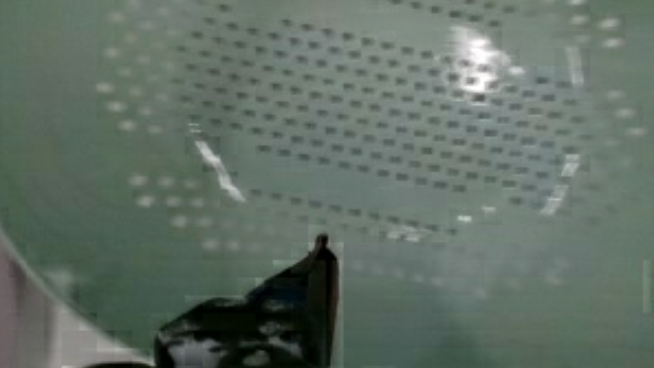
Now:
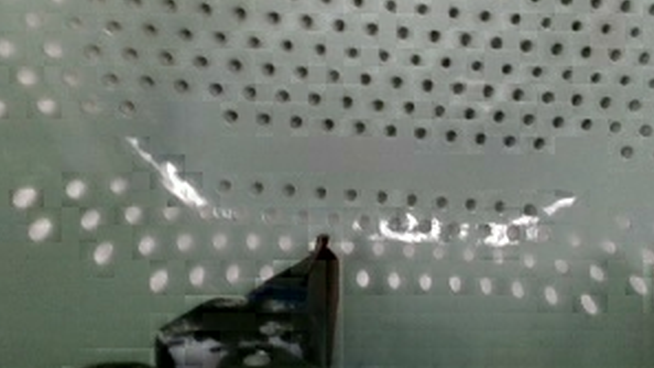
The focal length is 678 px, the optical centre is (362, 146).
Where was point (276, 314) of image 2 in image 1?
on the gripper
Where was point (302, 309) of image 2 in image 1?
on the gripper
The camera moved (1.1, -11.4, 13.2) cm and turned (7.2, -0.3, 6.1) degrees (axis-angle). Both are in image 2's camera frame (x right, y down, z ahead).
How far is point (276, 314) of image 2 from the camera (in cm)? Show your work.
In image 1: it moves with the camera, so can't triangulate
Depth by eye ≈ 12.0 cm
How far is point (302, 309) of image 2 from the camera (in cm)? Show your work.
In image 1: it moves with the camera, so can't triangulate
Depth by eye ≈ 12.2 cm
